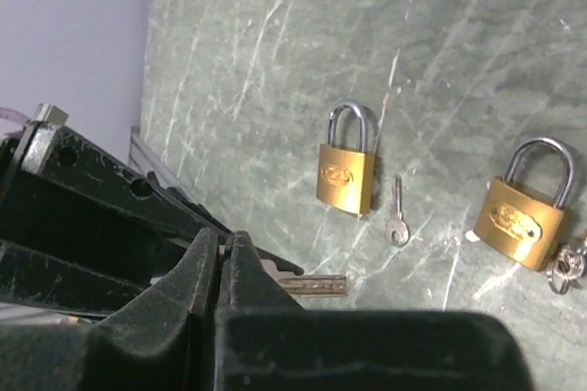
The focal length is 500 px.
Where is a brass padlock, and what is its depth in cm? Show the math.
Pixel: (518, 225)
Edge pixels: (490, 184), (566, 213)
Size in pixels = sqrt((566 - 490)**2 + (213 - 184)**2) = 81 px
True size ~ 3.5 cm
Depth = focal length * true size / size in pixels = 500 * 3.5 / 81 = 21.6 cm
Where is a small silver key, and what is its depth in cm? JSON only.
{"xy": [569, 267], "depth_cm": 21.5}
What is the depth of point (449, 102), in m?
0.269
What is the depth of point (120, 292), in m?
0.198
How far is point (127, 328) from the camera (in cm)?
7.6
